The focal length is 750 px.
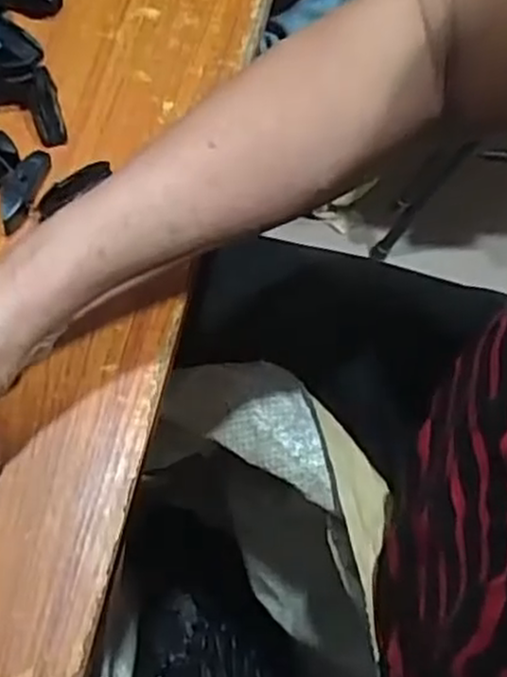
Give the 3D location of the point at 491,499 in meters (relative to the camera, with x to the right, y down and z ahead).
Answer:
(0.095, 0.065, 0.308)

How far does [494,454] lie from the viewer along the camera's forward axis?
1.002 feet

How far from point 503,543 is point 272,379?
0.247 meters

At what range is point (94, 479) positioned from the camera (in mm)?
374

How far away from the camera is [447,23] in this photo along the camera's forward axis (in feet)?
1.081

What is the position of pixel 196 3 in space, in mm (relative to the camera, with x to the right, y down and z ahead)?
(-39, -220, 517)

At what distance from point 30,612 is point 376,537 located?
0.216 metres

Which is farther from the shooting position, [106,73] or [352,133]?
[106,73]

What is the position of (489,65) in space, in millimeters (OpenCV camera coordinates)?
(97, -112, 334)

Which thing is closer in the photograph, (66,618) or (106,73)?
(66,618)

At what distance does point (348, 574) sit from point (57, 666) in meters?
0.208

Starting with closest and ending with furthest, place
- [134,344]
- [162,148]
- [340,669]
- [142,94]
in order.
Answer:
[162,148]
[134,344]
[142,94]
[340,669]

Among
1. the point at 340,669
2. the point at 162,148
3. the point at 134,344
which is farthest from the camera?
the point at 340,669

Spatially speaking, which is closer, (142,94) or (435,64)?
(435,64)

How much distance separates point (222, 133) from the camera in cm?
33.1

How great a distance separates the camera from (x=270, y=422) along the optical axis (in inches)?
19.65

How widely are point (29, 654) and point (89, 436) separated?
110 mm

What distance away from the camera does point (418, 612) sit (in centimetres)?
37.3

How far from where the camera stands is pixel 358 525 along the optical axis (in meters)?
0.462

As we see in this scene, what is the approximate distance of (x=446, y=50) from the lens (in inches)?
13.19

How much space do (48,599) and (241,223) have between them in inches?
7.85

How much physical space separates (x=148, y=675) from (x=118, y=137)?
56.2 cm

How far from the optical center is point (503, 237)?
1181 millimetres
